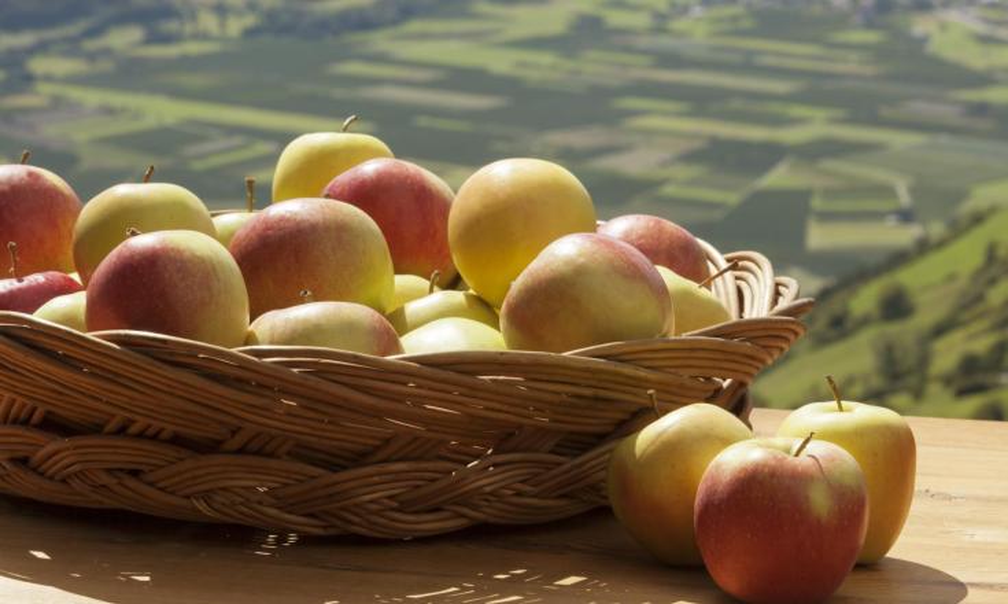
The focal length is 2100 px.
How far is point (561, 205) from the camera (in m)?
1.121
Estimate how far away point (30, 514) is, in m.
1.008
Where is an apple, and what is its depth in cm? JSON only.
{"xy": [872, 456], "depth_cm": 94.4}
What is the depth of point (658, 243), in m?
1.168
